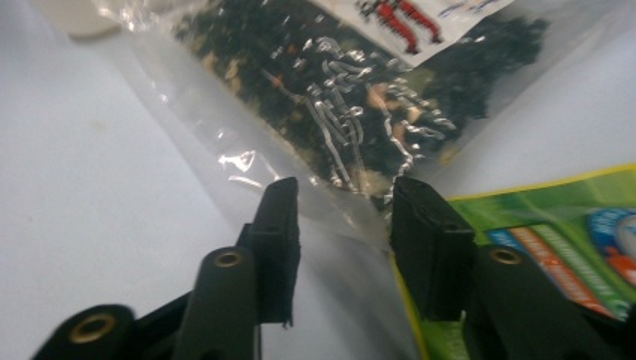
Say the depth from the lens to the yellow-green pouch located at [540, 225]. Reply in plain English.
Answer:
The yellow-green pouch located at [540, 225] has a depth from the camera of 10.4 centimeters.
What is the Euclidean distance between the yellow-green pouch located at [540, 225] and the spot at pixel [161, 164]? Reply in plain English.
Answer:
Straight-line distance, the yellow-green pouch located at [540, 225] to the spot at pixel [161, 164]: 15.2 centimeters.
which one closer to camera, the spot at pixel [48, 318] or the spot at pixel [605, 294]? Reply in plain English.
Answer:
Of the spot at pixel [48, 318] and the spot at pixel [605, 294], nearest the camera position is the spot at pixel [605, 294].
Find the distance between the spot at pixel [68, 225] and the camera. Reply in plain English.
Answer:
The image puts the spot at pixel [68, 225] at a depth of 13.6 centimeters.
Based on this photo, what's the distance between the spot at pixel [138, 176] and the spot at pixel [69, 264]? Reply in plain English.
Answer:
From the spot at pixel [138, 176] to the spot at pixel [69, 264] it is 4.3 centimeters.
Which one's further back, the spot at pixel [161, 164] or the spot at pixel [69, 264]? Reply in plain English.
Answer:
Between the spot at pixel [161, 164] and the spot at pixel [69, 264], the more distant from the lens is the spot at pixel [161, 164].
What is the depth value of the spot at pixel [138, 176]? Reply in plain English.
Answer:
Along the camera's viewing axis, the spot at pixel [138, 176] is 14.7 centimeters out.
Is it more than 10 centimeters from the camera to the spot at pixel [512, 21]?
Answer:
Yes.
